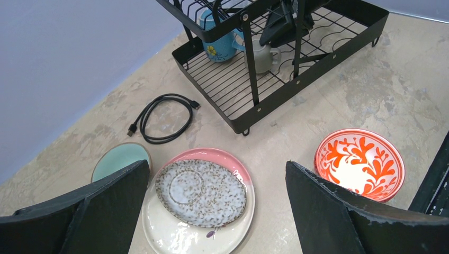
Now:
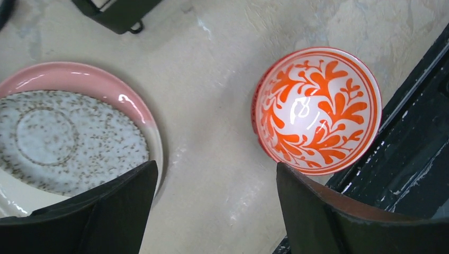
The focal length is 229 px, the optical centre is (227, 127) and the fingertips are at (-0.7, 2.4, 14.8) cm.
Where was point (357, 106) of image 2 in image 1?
[388, 163]
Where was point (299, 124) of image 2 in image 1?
[351, 182]
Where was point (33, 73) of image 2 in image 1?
[189, 153]
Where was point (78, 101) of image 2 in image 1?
[208, 167]
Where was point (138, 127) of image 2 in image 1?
[241, 183]
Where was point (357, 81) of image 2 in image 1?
[382, 147]
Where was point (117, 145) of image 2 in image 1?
[226, 194]
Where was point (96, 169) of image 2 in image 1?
[210, 209]
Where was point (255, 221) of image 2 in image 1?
out of view
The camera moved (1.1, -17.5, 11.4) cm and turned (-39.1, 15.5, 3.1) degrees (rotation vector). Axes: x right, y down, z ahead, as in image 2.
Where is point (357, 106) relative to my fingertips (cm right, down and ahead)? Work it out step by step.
Same point in image 1: (388, 163)
Lens distortion: small
Corrected for the turn = (388, 163) rotated by (39.1, -15.5, -3.1) degrees = (320, -8)
Shift in y = -8 - 106 = -114 px
Pixels from centre = -8 - 127 = -135 px
Depth = (focal length * move down - pixels from centre * move ahead) / shift = (229 * (-17.5) - (-135) * 11.4) / (-114) = (-4007.5 - (-1539)) / (-114) = -2468.5 / (-114) = 21.7 cm
Right of the camera: about 12.5 cm
Down from the camera: about -2.1 cm
Offset = (right, down, depth) - fingertips = (12.5, -2.1, 21.7) - (-0.7, 2.4, 14.8) = (13.2, -4.5, 6.9) cm
Between the fingers? no
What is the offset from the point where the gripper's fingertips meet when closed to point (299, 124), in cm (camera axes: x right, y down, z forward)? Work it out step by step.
Same point in image 1: (351, 182)
Lens distortion: small
Corrected for the turn = (351, 182) rotated by (39.1, -15.5, -3.1) degrees = (283, 14)
Shift in y = 14 - 124 = -110 px
Pixels from centre = 14 - 127 = -113 px
Depth = (focal length * move down - pixels from centre * move ahead) / shift = (229 * (-17.5) - (-113) * 11.4) / (-110) = (-4007.5 - (-1288.2)) / (-110) = -2719.3 / (-110) = 24.7 cm
Right of the camera = (x - centre x) * depth / focal length = (299 - 227) * 24.7 / 229 = 7.8 cm
Down from the camera = (y - centre y) * depth / focal length = (124 - 127) * 24.7 / 229 = -0.3 cm
Offset = (right, down, depth) - fingertips = (7.8, -0.3, 24.7) - (-0.7, 2.4, 14.8) = (8.5, -2.7, 9.9) cm
Between the fingers? no
